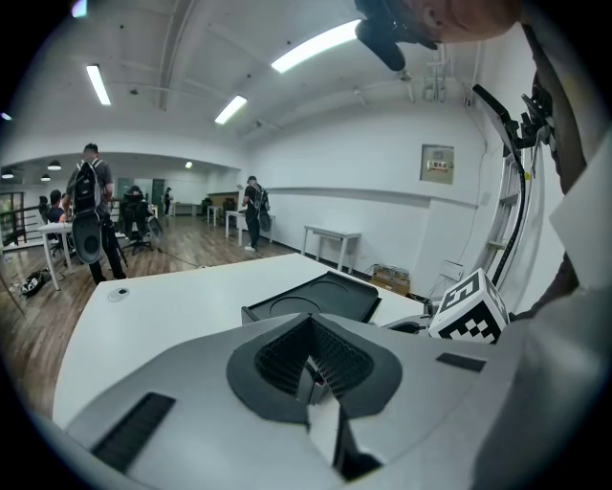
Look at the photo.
**Question:** How far is pixel (282, 259) from where the picture was taken? Give it in m.
**Answer:** 0.63 m.

**Question:** How far is pixel (273, 193) from where the picture was taken? Give it in m.
**Answer:** 3.57 m.

**Question:** How far is pixel (312, 284) from where the picture was taken? Give it in m.
**Answer:** 0.31 m.

**Question:** How far is pixel (351, 189) from where the picture was taken? Give it in m.
**Answer:** 2.32 m.

**Question:** How far is pixel (241, 243) from where the picture was taken? Give it in m.
**Answer:** 3.16 m.

**Question:** How far is pixel (273, 194) from where the picture was taken? Give it in m.
**Answer:** 3.60 m.

**Question:** Estimate depth: pixel (244, 182). Give it in m.
**Answer:** The camera is 4.25 m from pixel (244, 182).

